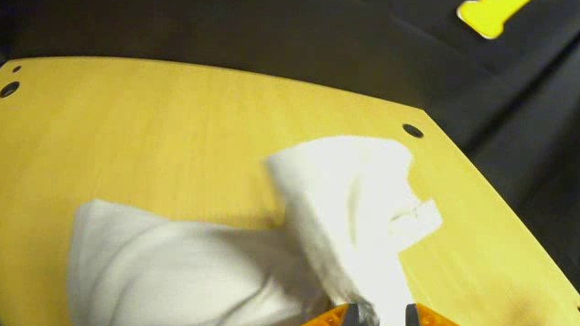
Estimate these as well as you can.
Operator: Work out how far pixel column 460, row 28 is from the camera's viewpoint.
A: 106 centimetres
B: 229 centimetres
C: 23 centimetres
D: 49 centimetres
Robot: D
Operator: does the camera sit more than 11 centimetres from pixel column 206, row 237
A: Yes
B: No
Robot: A
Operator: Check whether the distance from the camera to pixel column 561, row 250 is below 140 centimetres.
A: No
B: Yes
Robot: B
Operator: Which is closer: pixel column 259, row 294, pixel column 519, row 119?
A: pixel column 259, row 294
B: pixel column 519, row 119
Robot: A
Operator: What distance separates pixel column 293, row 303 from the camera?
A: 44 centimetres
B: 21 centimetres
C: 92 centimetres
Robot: B
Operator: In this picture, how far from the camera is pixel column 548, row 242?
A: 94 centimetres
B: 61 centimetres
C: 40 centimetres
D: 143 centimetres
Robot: B
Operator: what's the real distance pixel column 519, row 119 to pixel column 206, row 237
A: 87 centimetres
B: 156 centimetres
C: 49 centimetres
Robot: A
